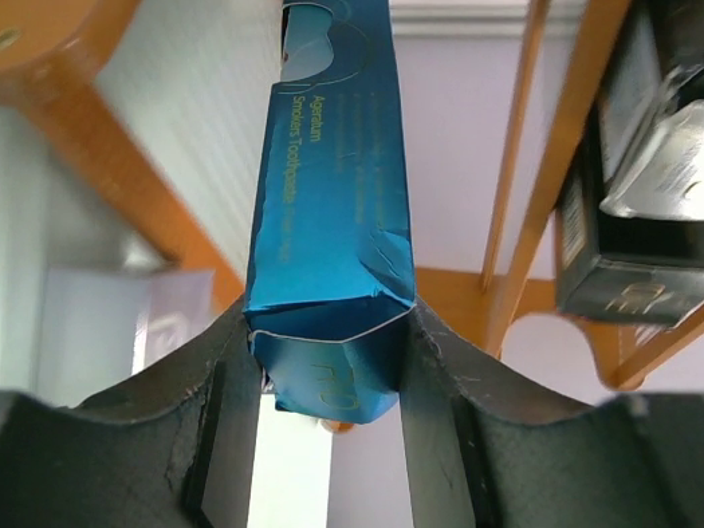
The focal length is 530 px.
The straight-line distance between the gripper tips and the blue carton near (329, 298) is four centimetres.
